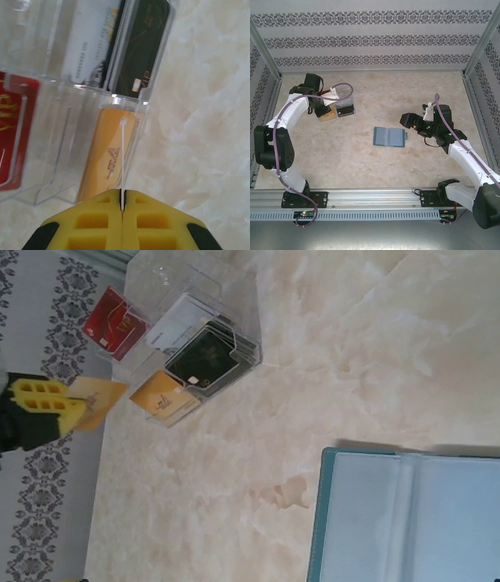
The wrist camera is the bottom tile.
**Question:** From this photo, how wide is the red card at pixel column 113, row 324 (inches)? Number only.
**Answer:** 2.4

